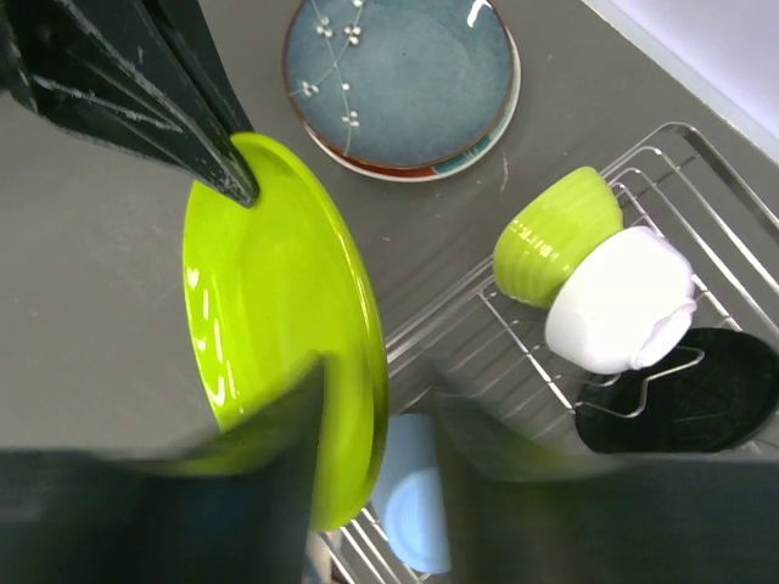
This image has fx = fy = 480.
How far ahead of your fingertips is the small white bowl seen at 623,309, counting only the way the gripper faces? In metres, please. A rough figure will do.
0.10

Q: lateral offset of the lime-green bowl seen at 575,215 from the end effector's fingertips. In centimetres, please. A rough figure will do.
right by 13

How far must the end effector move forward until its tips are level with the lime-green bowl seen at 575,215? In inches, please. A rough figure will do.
6

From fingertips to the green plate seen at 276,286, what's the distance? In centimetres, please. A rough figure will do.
8

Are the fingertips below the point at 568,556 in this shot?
no

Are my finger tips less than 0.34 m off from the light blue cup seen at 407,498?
yes

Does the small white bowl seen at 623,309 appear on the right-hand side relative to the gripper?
yes

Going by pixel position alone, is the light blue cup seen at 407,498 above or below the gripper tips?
below

